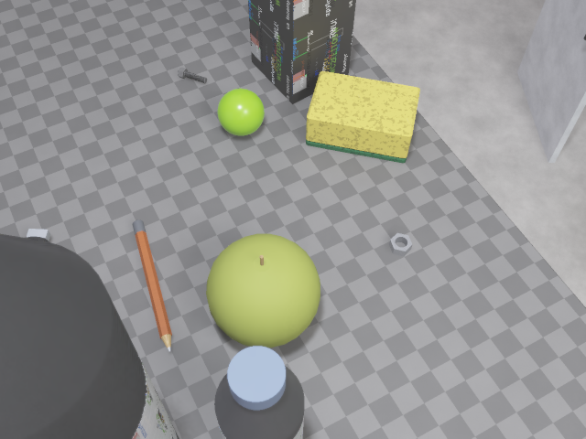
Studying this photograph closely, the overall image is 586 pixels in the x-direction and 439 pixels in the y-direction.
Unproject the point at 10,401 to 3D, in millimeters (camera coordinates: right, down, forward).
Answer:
(-97, 63, 229)

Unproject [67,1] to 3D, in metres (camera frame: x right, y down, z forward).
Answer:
(-0.246, -0.238, 0.725)

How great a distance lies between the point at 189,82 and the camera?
0.66 meters

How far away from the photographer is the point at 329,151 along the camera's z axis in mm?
611

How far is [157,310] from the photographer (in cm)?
51.1

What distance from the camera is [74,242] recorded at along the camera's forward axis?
554mm

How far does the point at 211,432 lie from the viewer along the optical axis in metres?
0.47

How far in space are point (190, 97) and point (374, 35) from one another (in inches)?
45.39

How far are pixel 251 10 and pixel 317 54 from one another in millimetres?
74

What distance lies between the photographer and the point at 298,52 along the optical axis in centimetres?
59.1

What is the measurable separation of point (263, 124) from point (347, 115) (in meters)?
0.09

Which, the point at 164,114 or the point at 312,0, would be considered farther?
the point at 164,114

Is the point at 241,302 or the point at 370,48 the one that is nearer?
the point at 241,302

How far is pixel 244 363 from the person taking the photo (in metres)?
0.34

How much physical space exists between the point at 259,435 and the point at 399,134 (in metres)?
0.31

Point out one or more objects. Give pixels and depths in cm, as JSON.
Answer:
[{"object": "pencil", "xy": [153, 283], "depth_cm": 52.4}, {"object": "bottle", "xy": [259, 398], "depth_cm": 33.4}]

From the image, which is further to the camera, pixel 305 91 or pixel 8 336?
pixel 305 91

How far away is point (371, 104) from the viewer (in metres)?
0.59
